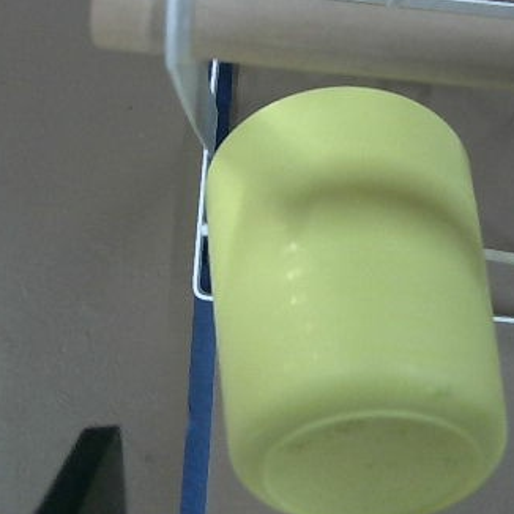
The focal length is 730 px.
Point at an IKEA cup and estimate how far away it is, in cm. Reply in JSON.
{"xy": [353, 300], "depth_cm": 15.0}
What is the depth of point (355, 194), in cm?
16.4
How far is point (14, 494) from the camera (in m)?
0.287
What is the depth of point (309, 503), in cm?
15.5
